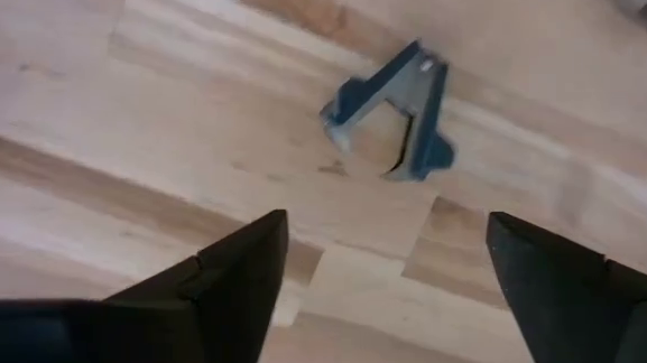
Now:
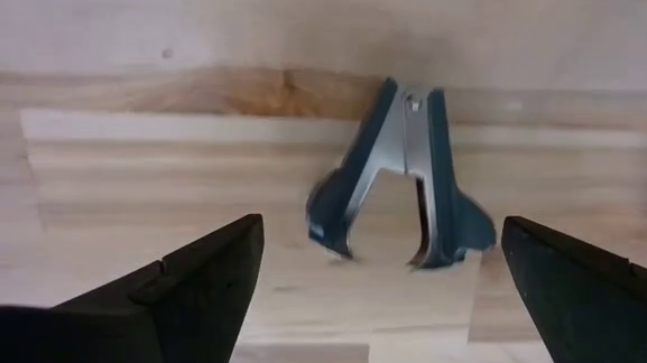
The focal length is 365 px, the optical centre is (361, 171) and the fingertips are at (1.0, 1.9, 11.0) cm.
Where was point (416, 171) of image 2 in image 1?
[411, 109]
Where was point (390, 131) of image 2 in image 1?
[402, 77]
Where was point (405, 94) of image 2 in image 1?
[422, 58]
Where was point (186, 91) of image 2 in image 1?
out of view
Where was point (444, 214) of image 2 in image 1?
[421, 144]
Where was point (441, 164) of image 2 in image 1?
[430, 113]
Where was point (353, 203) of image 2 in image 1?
[356, 116]
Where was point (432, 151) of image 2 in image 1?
[427, 102]
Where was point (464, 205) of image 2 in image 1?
[437, 142]
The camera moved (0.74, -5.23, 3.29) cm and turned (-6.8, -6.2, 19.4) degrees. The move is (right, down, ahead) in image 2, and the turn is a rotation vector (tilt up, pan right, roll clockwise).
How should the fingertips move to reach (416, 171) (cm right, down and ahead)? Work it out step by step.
In image 1: (411, 109)
Lens distortion: small
Corrected for the turn = (411, 109) rotated by (6.8, 6.2, -19.4) degrees = (421, 42)
Disparity in y = 42 - 171 = -129 px
Pixels from centre = 42 - 171 = -129 px
Depth = (focal length * move down - pixels from centre * move ahead) / disparity = (365 * (-5.23) - (-129) * 3.29) / (-129) = (-1908.95 - (-424.41)) / (-129) = -1484.54 / (-129) = 11.5 cm
Right of the camera = (x - centre x) * depth / focal length = (416 - 361) * 11.5 / 365 = 1.7 cm
Down from the camera = (y - centre y) * depth / focal length = (171 - 171) * 11.5 / 365 = 0.0 cm
From the fingertips = (right, down, depth) - fingertips = (1.7, 0.0, 11.5) - (1.0, 1.9, 11.0) = (0.7, -1.9, 0.5) cm
Between the fingers? maybe
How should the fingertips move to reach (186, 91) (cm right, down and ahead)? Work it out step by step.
In image 1: out of view, so can't triangulate
Estimated depth ≈ 11.6 cm
Right of the camera = (x - centre x) * depth / focal length = (186 - 361) * 11.6 / 365 = -5.6 cm
Down from the camera = (y - centre y) * depth / focal length = (91 - 171) * 11.6 / 365 = -2.5 cm
From the fingertips = (right, down, depth) - fingertips = (-5.6, -2.5, 11.6) - (1.0, 1.9, 11.0) = (-6.6, -4.4, 0.6) cm
Between the fingers? no
